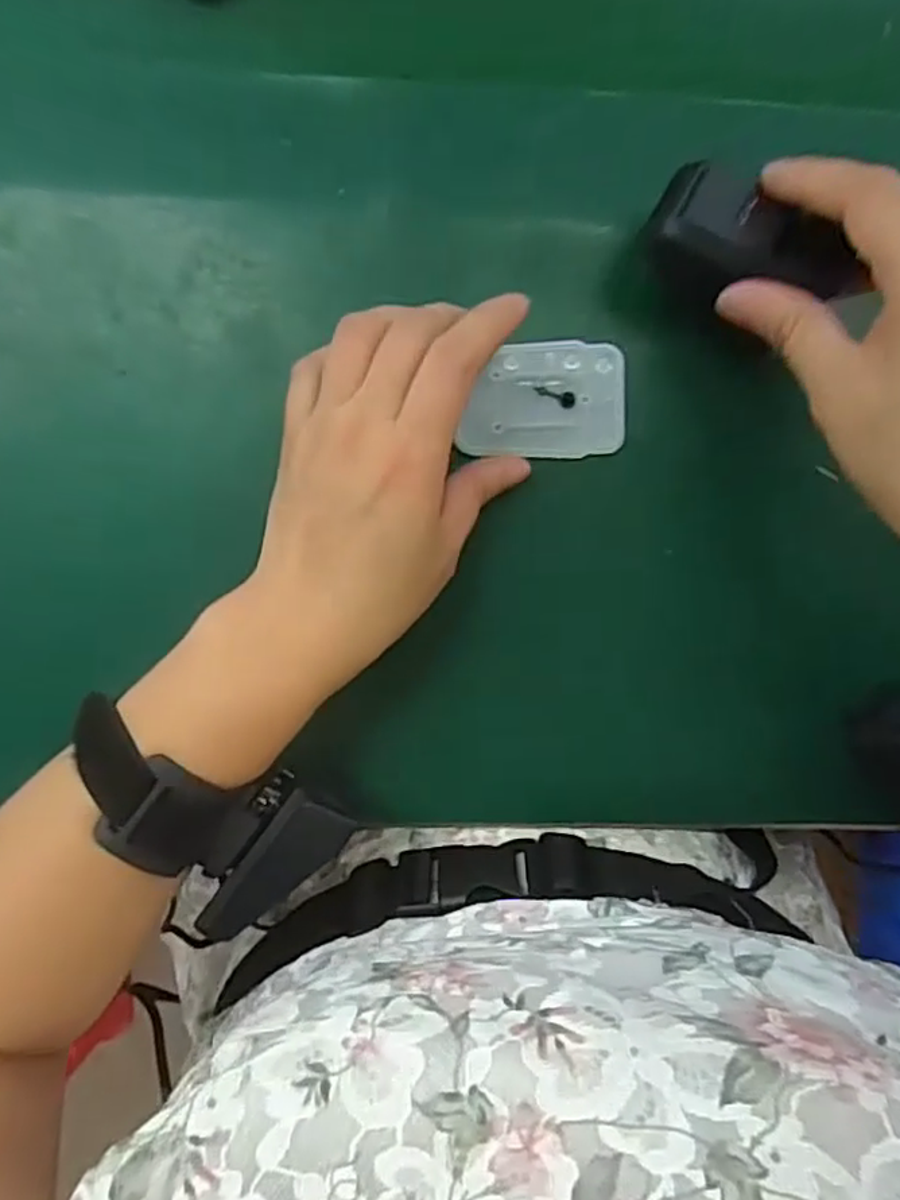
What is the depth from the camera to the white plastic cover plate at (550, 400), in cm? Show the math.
Edge pixels: (458, 425), (625, 425)
Actual size across the view: about 6.7 cm
Size in pixels = 625 - 458 = 167 px
Focal length: about 780 px
Distance = focal length * actual size / size in pixels = 780 * 6.7 / 167 = 31.3 cm
